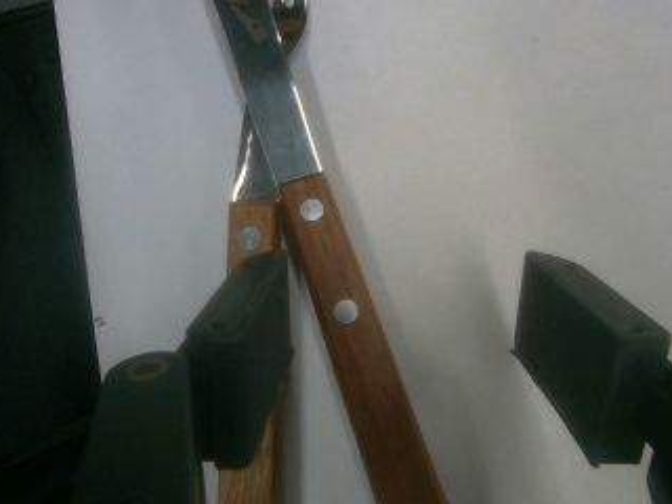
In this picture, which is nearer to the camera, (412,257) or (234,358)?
(234,358)

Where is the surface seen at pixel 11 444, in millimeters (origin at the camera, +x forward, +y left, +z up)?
(151, 104, -62)

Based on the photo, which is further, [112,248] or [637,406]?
[112,248]

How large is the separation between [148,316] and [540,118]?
4.89 inches

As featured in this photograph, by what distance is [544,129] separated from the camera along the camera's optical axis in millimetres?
126

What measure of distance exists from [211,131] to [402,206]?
0.061 meters

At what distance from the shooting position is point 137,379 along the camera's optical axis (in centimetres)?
6.5

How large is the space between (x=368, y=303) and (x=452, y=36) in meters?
0.084

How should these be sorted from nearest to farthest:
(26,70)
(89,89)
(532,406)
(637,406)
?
1. (637,406)
2. (532,406)
3. (89,89)
4. (26,70)

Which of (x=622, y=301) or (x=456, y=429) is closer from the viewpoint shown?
(x=622, y=301)

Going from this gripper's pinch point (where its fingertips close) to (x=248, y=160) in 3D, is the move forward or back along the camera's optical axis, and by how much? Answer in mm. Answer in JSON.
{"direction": "forward", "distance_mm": 22}

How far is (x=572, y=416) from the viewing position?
0.244 feet

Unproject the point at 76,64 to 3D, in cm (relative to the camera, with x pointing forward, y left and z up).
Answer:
(14.6, 8.1, 5.9)

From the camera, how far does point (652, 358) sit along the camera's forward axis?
63mm

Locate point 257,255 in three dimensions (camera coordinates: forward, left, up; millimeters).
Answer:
(103, 17, -1)

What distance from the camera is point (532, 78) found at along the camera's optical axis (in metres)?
0.129

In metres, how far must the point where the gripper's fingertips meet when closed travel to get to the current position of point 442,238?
0.021

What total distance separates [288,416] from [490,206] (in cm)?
7.9

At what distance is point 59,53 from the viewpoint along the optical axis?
14.7cm

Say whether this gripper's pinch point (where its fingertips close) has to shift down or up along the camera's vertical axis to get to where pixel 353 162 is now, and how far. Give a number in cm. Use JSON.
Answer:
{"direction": "up", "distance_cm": 3.2}

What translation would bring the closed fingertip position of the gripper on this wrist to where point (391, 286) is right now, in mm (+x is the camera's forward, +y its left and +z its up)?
(12, 0, -3)

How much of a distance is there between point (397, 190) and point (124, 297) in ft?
0.271

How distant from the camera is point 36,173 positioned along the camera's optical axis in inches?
7.31

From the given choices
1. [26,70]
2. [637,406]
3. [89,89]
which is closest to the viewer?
[637,406]

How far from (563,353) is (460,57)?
9.4 centimetres

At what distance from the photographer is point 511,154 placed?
12.6cm

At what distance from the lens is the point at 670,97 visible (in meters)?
0.124
